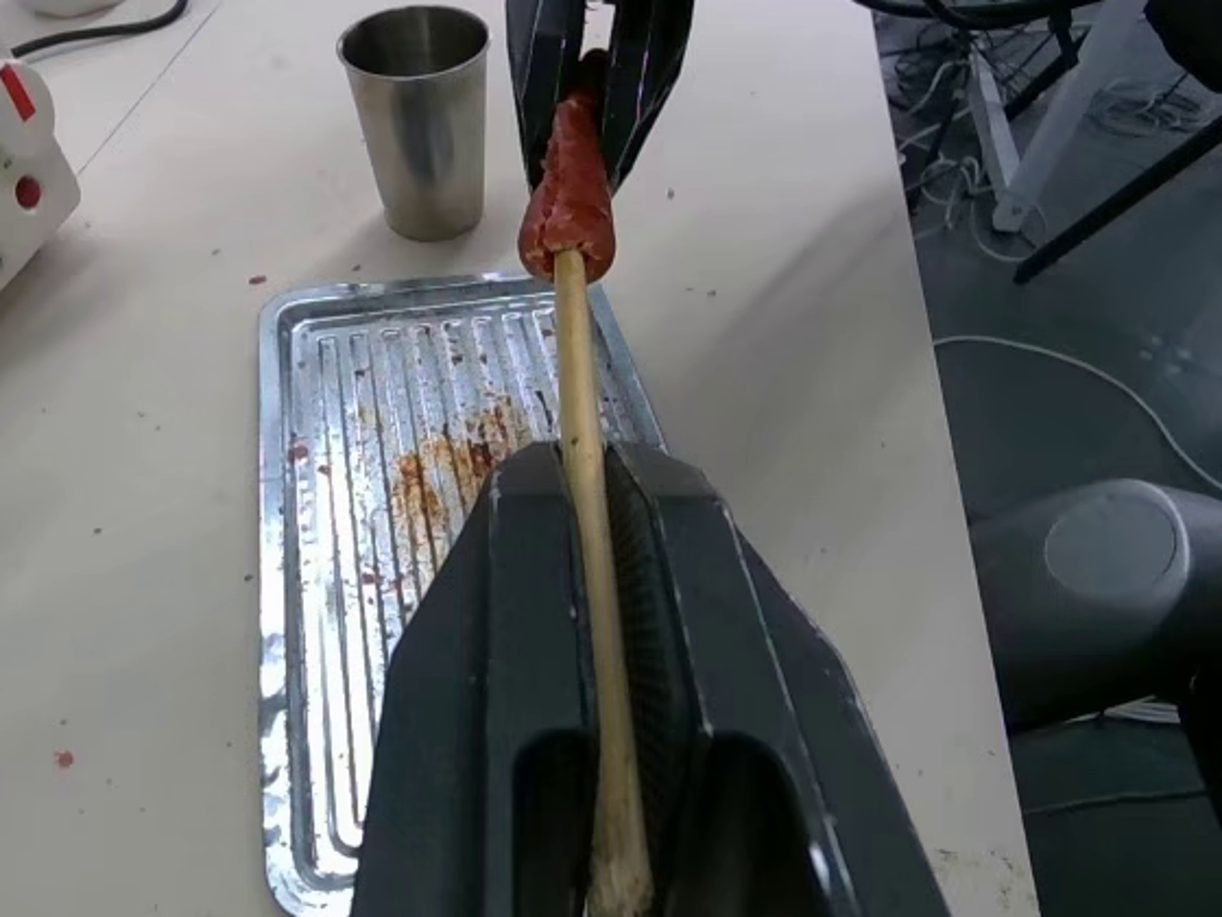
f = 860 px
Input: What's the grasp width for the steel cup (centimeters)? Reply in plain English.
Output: About 5.1 cm across.
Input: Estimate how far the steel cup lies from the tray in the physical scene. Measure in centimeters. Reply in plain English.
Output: They're about 19.5 cm apart.
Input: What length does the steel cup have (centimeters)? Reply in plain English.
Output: About 9.6 cm, I think.
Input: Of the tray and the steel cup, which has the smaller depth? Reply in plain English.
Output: The tray is nearer.
